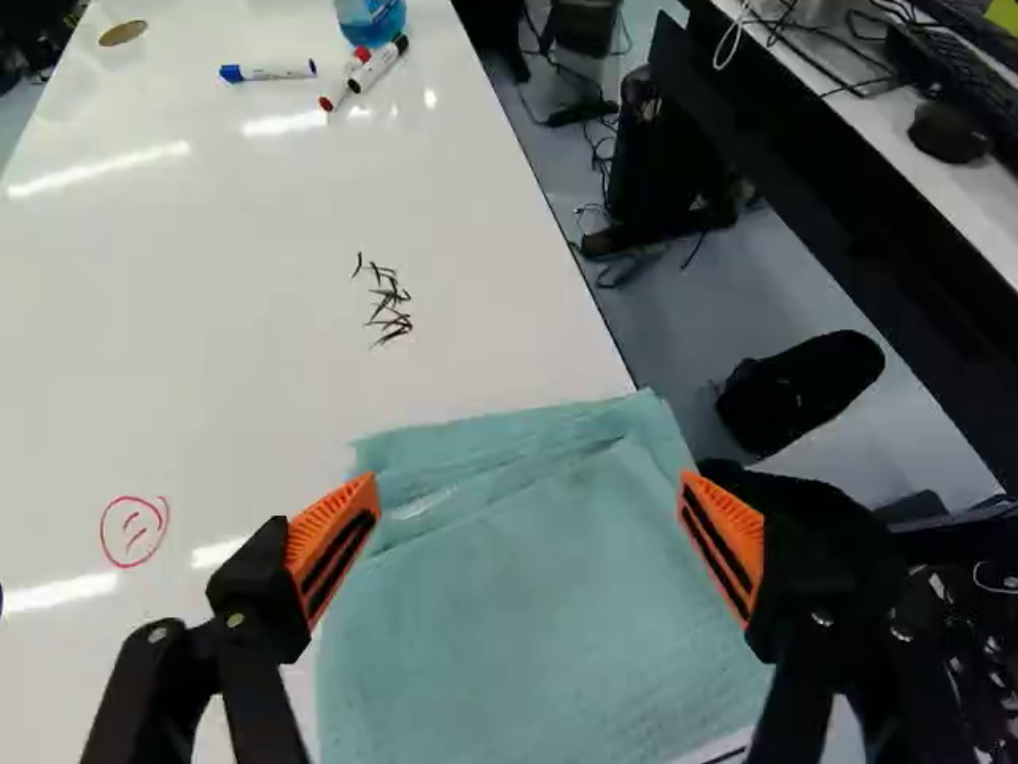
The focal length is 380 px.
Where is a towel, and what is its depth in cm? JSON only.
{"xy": [533, 597], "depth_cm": 21.7}
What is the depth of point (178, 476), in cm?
26.4
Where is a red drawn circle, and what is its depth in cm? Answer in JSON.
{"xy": [135, 530], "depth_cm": 24.9}
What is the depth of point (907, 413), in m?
1.132
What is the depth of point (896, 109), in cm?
43.8
